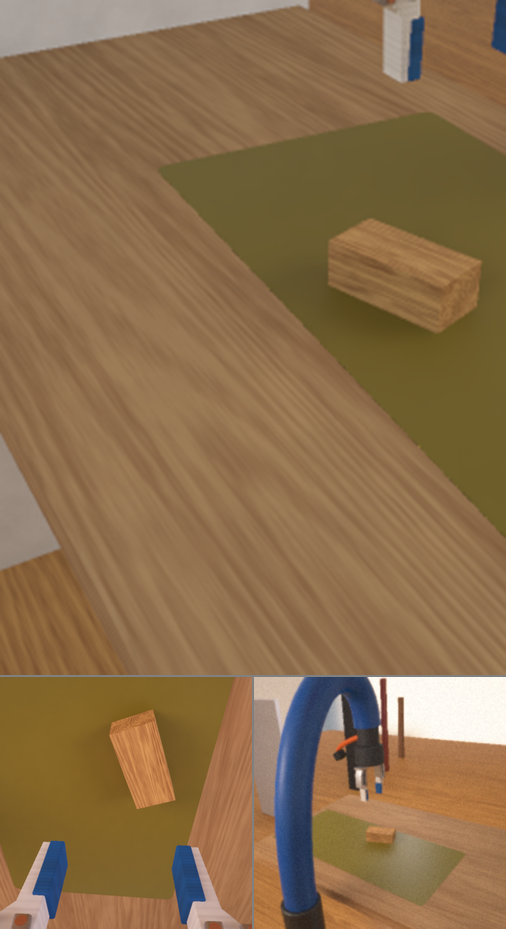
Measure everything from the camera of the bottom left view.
Q: What depth would a depth sensor at the camera report for the block near (142, 759) in inches? Just the number.
A: 9.5
Q: Is point (71, 722) or point (3, 783) the nearer one?
A: point (71, 722)
Q: Point (119, 697) vs point (189, 789): is the first one farther from the camera?
A: no
Q: What depth does the camera see point (228, 782) at in inches? Just the number.
A: 11.4
Q: How far does point (248, 768) lie from the point of view of this shot in inches? Just the number.
A: 11.0
Q: How far is point (95, 786) from where the picture was taken in inches? Just the number.
A: 11.7
Q: Quick check: how far is point (95, 786) from the block near (142, 759) in inches? Just the number.
A: 3.1
Q: From point (3, 783), how far is point (228, 782) in inches? Just the number.
A: 10.0
